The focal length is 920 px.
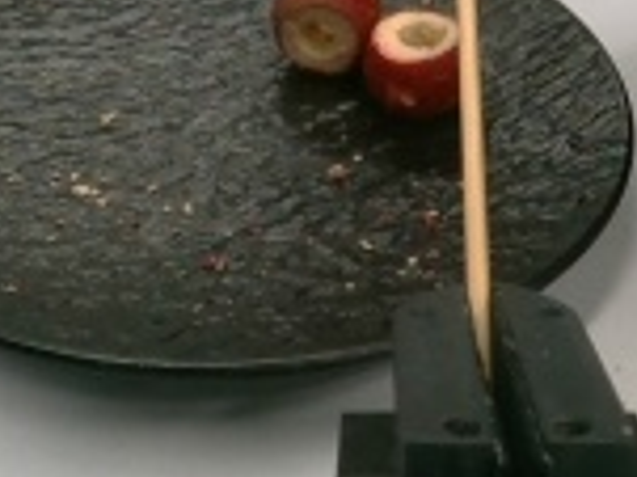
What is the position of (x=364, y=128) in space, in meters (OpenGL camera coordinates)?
(0.013, 0.030, -0.255)

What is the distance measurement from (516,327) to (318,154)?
15.5 centimetres

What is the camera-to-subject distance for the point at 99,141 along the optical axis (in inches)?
9.59

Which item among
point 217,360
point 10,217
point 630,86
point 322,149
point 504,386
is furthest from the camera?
point 630,86

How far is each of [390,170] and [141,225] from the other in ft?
0.214

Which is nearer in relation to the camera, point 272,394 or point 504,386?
point 504,386

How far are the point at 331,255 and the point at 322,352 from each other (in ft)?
0.131

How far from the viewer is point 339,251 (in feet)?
0.700

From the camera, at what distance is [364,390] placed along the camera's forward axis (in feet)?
0.645

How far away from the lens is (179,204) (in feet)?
0.743

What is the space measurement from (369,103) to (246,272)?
8.0 centimetres

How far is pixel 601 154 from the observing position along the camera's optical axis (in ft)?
0.748

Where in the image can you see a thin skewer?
(466, 61)

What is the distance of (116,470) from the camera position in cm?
18.0

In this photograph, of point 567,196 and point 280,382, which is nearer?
point 280,382

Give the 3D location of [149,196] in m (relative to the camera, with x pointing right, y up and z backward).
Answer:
(-0.041, 0.010, -0.229)

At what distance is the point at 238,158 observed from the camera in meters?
0.243

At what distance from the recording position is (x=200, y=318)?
189 mm
